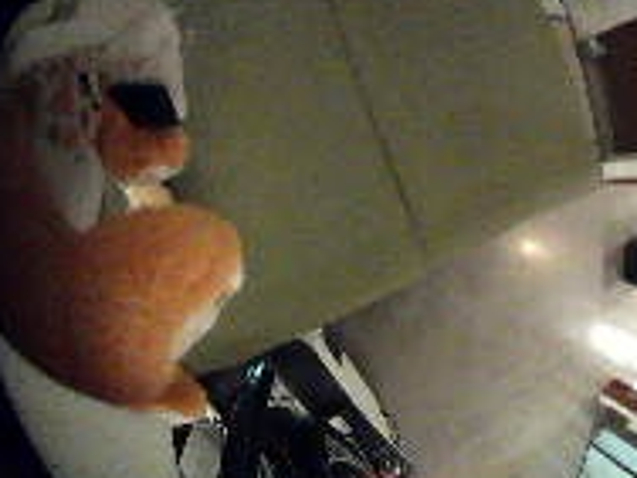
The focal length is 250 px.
(1) Which one is more in the foreground, the surface at x=265, y=18 or the surface at x=469, y=401?
Solution: The surface at x=265, y=18
(2) Straight-line distance, the surface at x=316, y=89 to the surface at x=347, y=188? Roughly is fine.
Solution: Approximately 176 millimetres
(3) Based on this photo, what's the distance between the surface at x=469, y=401 and the surface at x=265, y=18? Roughly is fine.
Solution: Approximately 1673 millimetres
(4) Report the depth value at the surface at x=238, y=225. Roughly is fine.
Solution: Approximately 449 millimetres
(5) Tell me how far into the scene the surface at x=526, y=15 sits, measured from the camera. Roughly is fine.
Solution: Approximately 323 millimetres
